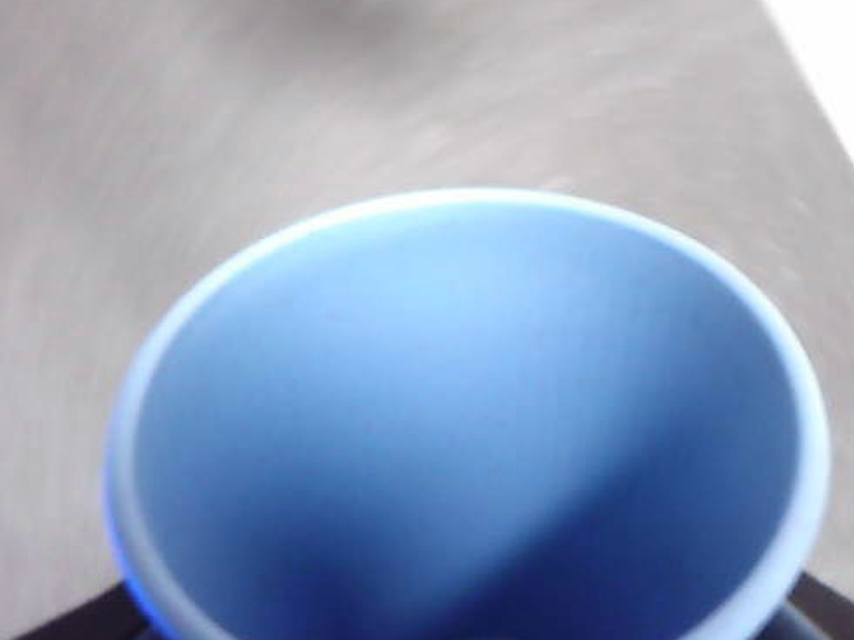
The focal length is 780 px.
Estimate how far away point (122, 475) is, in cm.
7.6
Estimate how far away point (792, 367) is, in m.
0.084
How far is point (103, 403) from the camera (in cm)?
24.5
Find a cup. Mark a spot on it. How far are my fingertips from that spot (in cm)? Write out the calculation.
Where the fingertips would meet: pixel (473, 527), depth: about 13.4 cm
Cup: pixel (469, 485), depth: about 13.9 cm
Ahead = object depth - fingertip depth = 13.9 - 13.4 = 0.5 cm
Right of the fingertips: about -0.1 cm
Down from the fingertips: about -0.6 cm
Total distance = sqrt(ahead^2 + right^2 + down^2) = sqrt(0.5^2 + (-0.1)^2 + (-0.6)^2) = 0.8 cm
